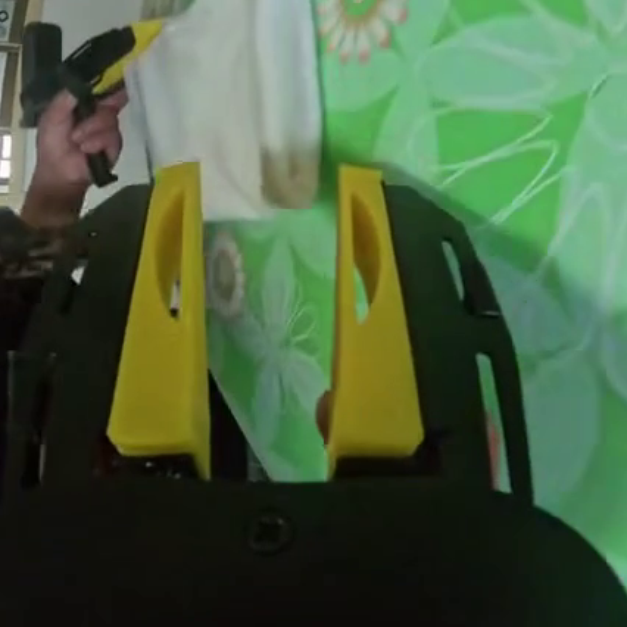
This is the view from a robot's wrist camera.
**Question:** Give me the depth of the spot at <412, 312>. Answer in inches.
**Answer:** ~3.3 inches

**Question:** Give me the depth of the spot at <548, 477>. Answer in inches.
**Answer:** ~4.3 inches

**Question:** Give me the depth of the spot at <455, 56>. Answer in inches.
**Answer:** ~4.3 inches

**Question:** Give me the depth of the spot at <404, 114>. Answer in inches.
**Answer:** ~5.1 inches

